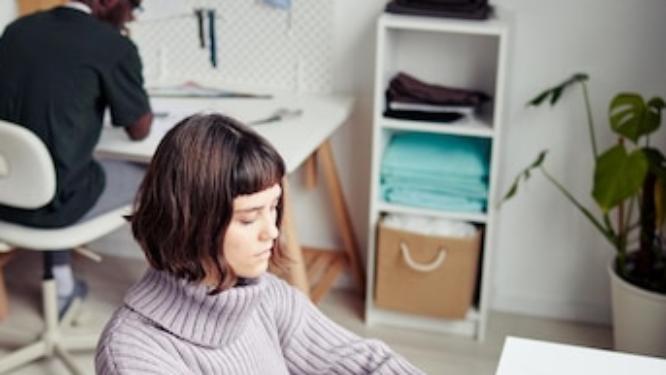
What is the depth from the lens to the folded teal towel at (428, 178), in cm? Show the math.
Opposite edges: (379, 173), (489, 173)
Real span across the view ≈ 31.9 cm
Apparent span = 489 − 379 = 110 px
Focal length ≈ 1190 px
Distance from the camera = focal length × real span ÷ apparent span = 1190 × 31.9 ÷ 110 = 345.1 cm
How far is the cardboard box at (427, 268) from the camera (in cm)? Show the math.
Opposite edges: (374, 268), (479, 268)
Real span across the view ≈ 30.6 cm
Apparent span = 479 − 374 = 105 px
Distance from the camera = focal length × real span ÷ apparent span = 1190 × 30.6 ÷ 105 = 346.8 cm
